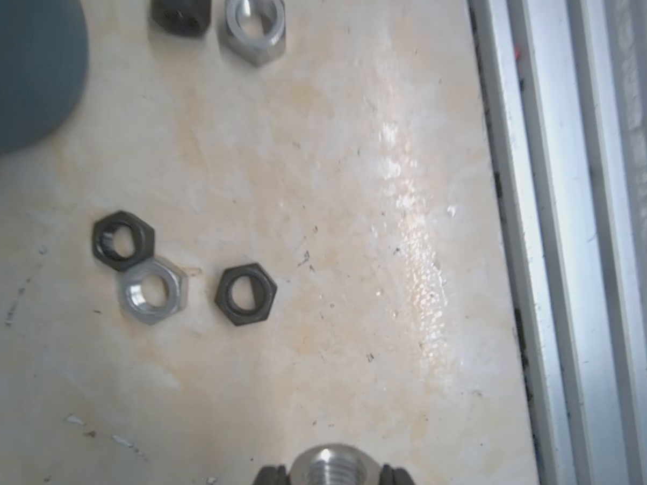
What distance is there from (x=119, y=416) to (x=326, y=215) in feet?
0.40

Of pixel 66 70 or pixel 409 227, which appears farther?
pixel 409 227

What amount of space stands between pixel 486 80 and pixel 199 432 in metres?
0.20

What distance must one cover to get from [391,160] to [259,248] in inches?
2.78

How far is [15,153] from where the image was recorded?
0.488 ft

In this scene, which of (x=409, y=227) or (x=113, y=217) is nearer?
(x=113, y=217)

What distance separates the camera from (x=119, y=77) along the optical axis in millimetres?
154

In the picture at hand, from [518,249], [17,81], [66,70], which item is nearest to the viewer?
[17,81]

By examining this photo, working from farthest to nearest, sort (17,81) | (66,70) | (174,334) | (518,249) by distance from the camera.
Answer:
(518,249) → (174,334) → (66,70) → (17,81)

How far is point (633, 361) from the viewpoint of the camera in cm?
17.9

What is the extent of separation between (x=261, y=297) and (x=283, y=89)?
0.09 metres

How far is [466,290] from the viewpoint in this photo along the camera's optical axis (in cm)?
17.2

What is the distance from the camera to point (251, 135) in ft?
0.53

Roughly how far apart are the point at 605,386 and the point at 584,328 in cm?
3.0

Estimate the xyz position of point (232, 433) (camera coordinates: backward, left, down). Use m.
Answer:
(-0.156, 0.041, 0.081)

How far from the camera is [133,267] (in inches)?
5.77

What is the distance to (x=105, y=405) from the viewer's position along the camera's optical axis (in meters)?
0.15

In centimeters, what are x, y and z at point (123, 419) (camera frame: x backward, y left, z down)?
(-15.1, 8.7, 7.2)

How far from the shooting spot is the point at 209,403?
155 mm

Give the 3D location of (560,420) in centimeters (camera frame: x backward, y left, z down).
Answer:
(-17.6, -11.9, 8.4)

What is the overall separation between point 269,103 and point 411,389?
13.8 centimetres

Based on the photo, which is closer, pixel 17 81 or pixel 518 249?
pixel 17 81

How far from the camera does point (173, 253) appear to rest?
15.6cm
